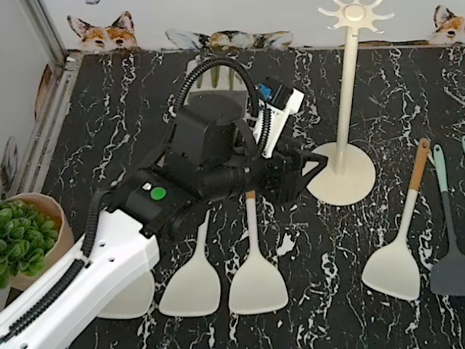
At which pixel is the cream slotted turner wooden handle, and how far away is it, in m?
(395, 270), 0.889 m
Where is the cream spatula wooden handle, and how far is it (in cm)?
(195, 288), 87.0 cm
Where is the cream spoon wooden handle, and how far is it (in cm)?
(134, 300), 84.5 cm
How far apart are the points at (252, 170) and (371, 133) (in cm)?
50.0
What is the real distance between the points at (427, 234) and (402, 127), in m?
0.238
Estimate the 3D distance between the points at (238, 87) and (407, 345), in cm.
59.9
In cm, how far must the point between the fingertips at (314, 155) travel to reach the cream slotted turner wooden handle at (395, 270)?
29.2
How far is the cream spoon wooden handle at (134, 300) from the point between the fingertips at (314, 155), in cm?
38.4
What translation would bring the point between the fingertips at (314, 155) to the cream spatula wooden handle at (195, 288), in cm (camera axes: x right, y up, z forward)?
-18.8, -23.0, 13.2
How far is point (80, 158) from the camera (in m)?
1.054
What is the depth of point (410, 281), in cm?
87.9
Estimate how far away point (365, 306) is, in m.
0.869
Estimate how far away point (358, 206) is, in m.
0.987
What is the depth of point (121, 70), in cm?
121.1
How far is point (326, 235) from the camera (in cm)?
94.8
